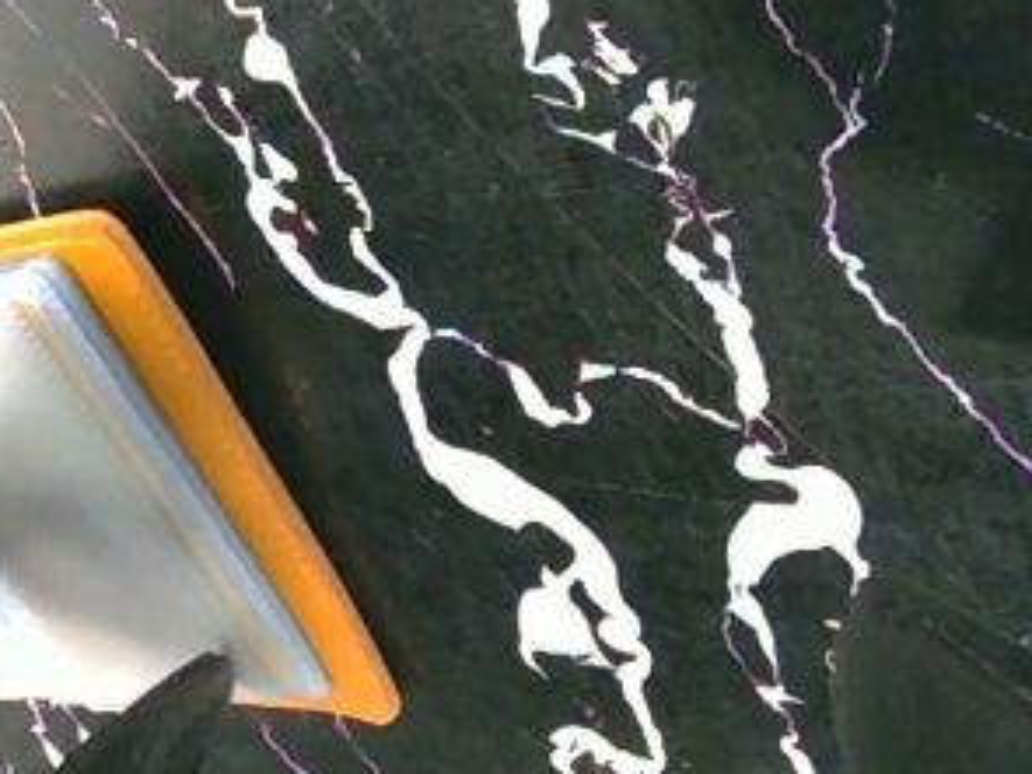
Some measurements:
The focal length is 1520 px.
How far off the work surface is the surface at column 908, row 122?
0.0 cm
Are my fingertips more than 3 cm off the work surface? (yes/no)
yes
